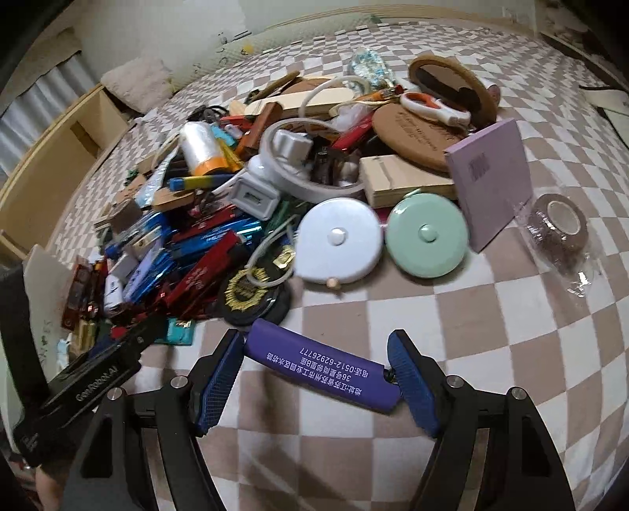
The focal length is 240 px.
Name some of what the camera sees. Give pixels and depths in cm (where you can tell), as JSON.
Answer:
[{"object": "wrapped tape roll", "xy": [558, 232]}, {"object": "purple box", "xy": [491, 177], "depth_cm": 11.1}, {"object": "white tape measure", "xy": [337, 245], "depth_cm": 13.9}, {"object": "purple lighter", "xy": [322, 365], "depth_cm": 10.4}, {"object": "sheet", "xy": [491, 373], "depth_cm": 9.4}]

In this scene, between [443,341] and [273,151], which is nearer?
[443,341]

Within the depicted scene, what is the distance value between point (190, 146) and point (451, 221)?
10.49 inches

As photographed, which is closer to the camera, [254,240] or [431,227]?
[431,227]

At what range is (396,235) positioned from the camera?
0.433ft

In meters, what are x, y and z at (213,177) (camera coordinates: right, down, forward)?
(-0.102, -0.091, 0.211)

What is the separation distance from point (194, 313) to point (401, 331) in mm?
144

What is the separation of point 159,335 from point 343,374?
14.5 centimetres

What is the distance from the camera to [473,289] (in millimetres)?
119

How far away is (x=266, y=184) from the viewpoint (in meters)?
0.16

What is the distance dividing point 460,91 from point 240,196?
205 mm

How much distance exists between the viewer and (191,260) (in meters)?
0.17

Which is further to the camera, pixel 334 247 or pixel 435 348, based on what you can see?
pixel 334 247

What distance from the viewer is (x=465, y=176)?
0.11 m

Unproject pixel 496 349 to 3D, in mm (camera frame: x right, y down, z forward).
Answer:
(96, 42, 99)

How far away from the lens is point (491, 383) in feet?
0.30

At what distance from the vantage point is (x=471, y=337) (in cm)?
10.7

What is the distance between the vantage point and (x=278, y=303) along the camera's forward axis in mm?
139
